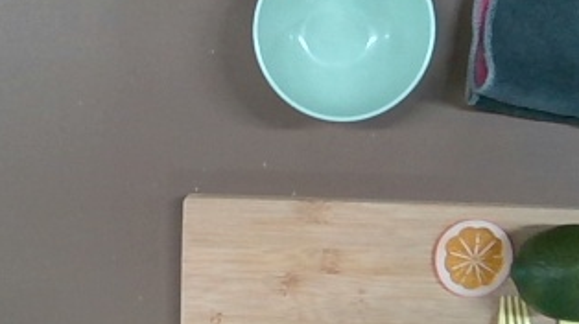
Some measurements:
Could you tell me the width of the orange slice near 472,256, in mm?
It measures about 55 millimeters.
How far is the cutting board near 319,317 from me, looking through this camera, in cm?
Around 53.4 centimeters.
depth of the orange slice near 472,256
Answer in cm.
52.0 centimeters.
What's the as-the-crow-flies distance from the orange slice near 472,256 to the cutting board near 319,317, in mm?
roughly 121 millimeters
